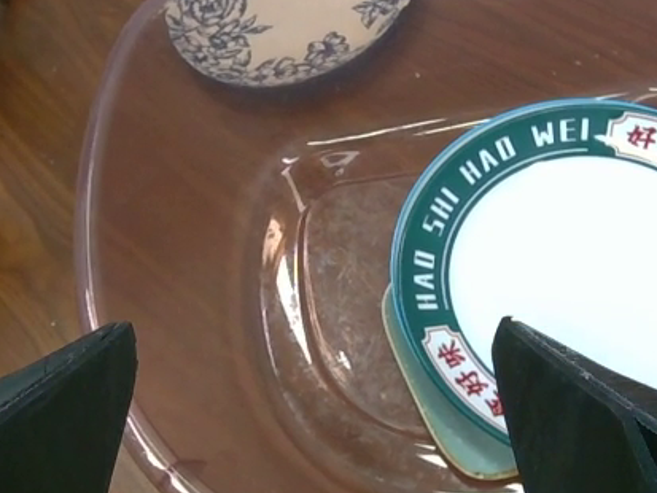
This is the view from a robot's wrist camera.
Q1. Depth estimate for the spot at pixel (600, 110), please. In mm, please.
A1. Close to 356 millimetres.

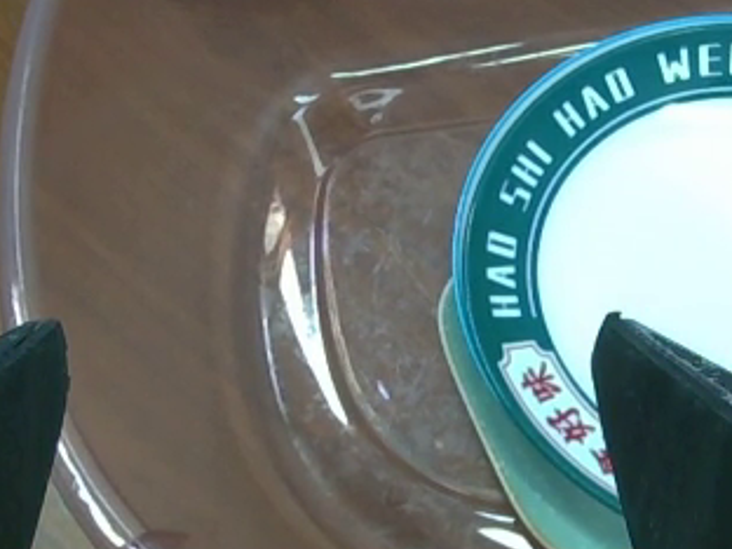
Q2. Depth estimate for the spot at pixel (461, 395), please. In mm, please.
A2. Close to 402 millimetres.

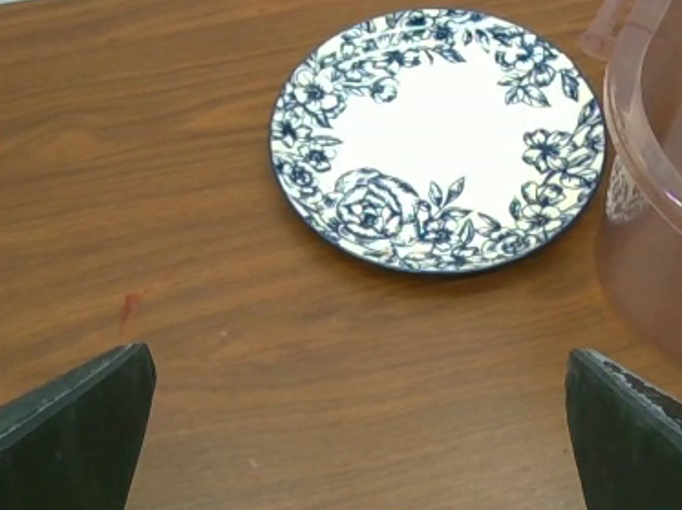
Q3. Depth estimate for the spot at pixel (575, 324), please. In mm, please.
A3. Close to 406 millimetres.

